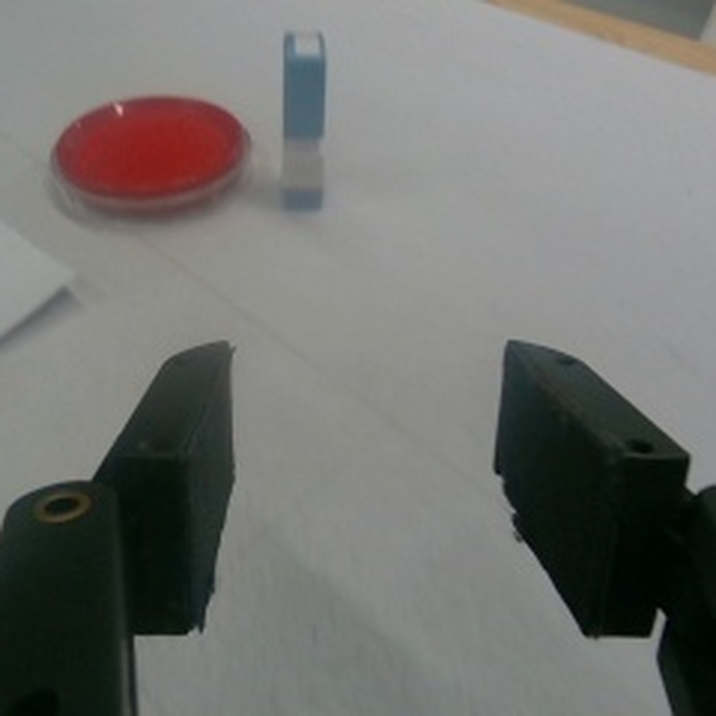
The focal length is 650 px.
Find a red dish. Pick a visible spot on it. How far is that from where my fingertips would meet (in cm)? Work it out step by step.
Where the fingertips would meet: pixel (360, 395), depth ≈ 11.2 cm
Red dish: pixel (153, 150), depth ≈ 26.3 cm
Ahead = object depth − fingertip depth = 26.3 − 11.2 = 15.1 cm
Right of the fingertips ≈ -7.2 cm
Down from the fingertips ≈ -9.0 cm
Distance = √(ahead² + right² + down²) = √(15.1² + (-7.2)² + (-9.0)²) = 19.0 cm
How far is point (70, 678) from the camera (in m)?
0.048
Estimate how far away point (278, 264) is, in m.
0.234
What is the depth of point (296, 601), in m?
0.152
